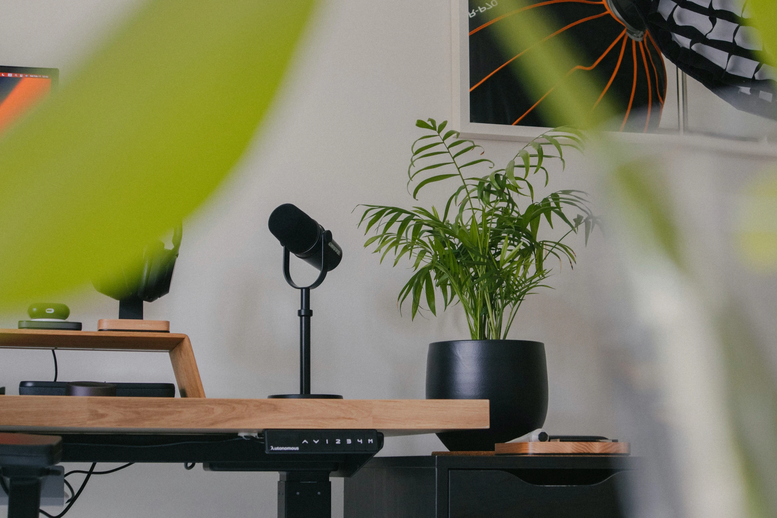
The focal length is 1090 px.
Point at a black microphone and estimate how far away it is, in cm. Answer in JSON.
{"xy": [304, 237], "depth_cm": 192.6}
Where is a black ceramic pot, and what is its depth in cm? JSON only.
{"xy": [492, 383], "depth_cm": 190.3}
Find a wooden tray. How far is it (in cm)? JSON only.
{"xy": [562, 447], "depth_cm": 177.4}
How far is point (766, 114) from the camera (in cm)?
87.9
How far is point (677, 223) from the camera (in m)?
0.86
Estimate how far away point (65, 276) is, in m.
0.81
